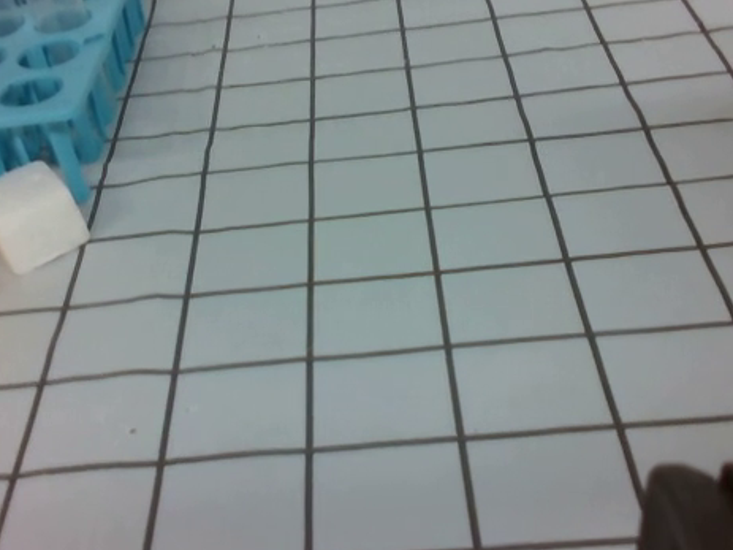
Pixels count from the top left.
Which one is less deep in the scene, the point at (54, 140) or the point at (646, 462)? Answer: Of the two, the point at (54, 140) and the point at (646, 462), the one nearest the camera is the point at (646, 462).
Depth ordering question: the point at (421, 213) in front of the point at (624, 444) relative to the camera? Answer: no
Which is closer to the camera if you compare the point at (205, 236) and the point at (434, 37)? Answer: Looking at the point at (205, 236) and the point at (434, 37), the camera sits closer to the point at (205, 236).
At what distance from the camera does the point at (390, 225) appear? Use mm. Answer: The point at (390, 225) lies at roughly 332 mm from the camera.
